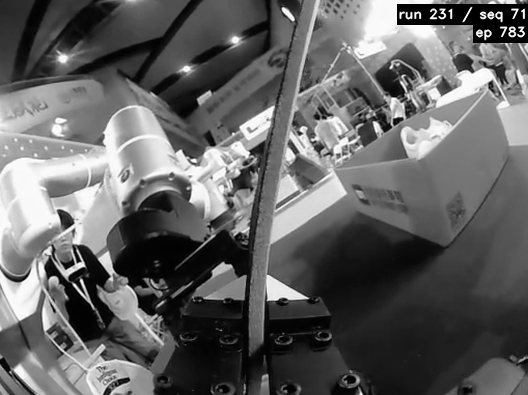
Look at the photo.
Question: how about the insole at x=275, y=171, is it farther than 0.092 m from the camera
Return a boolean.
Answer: False

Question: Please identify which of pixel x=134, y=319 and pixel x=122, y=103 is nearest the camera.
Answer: pixel x=134, y=319

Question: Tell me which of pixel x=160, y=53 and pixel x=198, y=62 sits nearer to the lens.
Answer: pixel x=160, y=53

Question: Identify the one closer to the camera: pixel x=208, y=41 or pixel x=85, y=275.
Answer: pixel x=85, y=275

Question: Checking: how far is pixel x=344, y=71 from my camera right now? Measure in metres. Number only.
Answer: 5.40

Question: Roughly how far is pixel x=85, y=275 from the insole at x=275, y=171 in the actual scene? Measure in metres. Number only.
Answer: 1.43

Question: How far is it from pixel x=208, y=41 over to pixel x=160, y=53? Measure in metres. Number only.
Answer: 1.46

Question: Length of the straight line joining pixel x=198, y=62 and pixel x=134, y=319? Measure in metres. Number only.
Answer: 6.76

